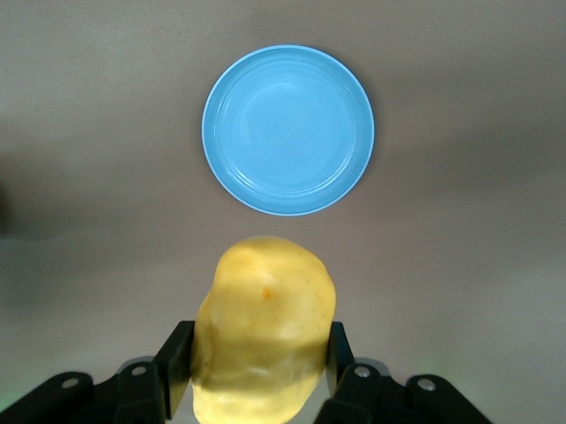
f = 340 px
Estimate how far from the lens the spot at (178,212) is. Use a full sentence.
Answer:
Looking through the camera, the spot at (178,212) is about 47.3 centimeters away.
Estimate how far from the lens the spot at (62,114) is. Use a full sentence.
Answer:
Looking through the camera, the spot at (62,114) is about 42.2 centimeters away.
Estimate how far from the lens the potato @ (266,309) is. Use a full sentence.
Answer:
Looking through the camera, the potato @ (266,309) is about 13.0 centimeters away.
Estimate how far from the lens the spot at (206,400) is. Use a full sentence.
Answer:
Looking through the camera, the spot at (206,400) is about 13.0 centimeters away.
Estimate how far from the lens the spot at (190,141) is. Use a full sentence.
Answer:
Looking through the camera, the spot at (190,141) is about 42.8 centimeters away.
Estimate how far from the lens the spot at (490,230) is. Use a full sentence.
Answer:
Looking through the camera, the spot at (490,230) is about 45.6 centimeters away.
